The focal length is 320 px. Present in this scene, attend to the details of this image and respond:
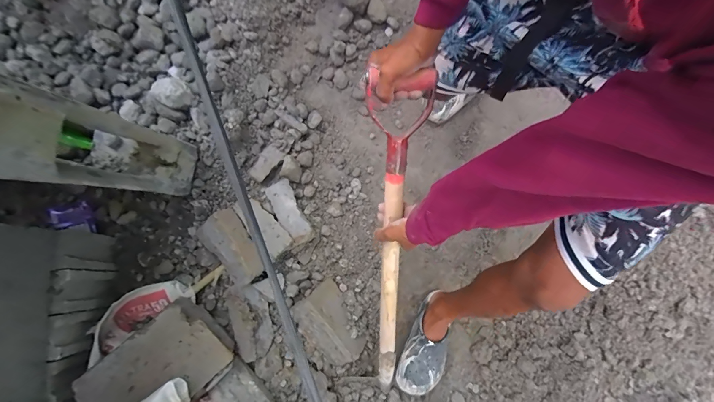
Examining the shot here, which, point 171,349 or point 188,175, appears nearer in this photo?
point 171,349

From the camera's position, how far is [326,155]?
3.447 ft

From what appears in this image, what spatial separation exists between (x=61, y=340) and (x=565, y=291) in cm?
103.5

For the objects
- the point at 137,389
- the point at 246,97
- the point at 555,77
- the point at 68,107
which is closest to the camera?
the point at 555,77

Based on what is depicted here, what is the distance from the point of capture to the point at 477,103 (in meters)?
1.045

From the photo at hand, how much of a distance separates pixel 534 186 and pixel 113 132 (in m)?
0.855

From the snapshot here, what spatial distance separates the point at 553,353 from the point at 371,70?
88.0 centimetres

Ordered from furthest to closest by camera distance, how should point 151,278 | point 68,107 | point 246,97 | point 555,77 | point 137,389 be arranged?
1. point 246,97
2. point 151,278
3. point 137,389
4. point 68,107
5. point 555,77

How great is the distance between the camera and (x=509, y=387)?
2.766 feet

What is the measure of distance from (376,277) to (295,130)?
0.540m

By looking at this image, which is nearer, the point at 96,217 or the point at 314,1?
the point at 96,217

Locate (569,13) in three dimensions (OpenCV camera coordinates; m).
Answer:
(0.280, -0.247, 0.418)

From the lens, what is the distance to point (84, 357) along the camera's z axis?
77.4 cm

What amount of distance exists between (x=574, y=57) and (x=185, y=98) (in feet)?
3.098

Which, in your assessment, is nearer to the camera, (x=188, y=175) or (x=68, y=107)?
(x=68, y=107)

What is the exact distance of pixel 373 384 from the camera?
2.748 feet

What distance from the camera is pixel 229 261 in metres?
0.863

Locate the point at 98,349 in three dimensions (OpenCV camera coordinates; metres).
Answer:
(-0.642, 0.367, 0.785)

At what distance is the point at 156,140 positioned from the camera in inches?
31.94

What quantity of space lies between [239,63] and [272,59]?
0.378 ft

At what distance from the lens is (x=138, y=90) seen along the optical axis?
976 mm

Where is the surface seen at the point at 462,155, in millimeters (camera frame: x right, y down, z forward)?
(343, -149, 1032)

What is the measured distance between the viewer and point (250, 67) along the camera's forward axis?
1056mm
